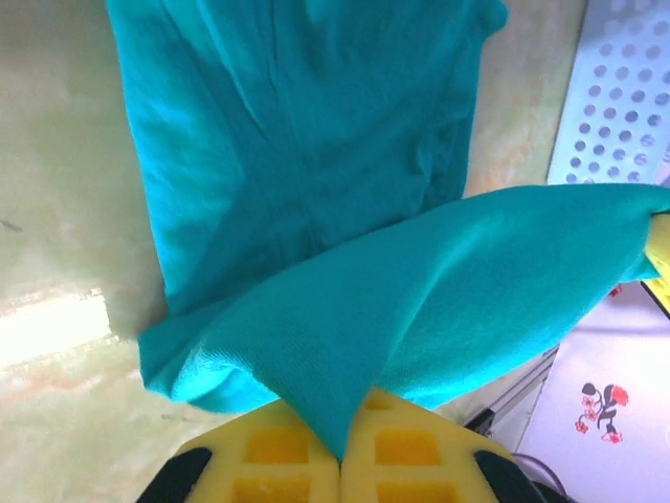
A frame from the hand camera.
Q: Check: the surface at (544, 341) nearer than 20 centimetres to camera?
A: yep
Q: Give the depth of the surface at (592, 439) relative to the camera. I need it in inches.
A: That's 26.6 inches.
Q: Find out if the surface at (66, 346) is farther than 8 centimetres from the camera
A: yep
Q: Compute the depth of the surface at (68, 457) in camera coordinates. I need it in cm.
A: Depth: 16.7 centimetres.
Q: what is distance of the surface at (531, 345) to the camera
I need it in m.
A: That's 0.146 metres.
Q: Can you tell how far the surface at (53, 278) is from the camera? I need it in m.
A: It's roughly 0.138 metres from the lens.
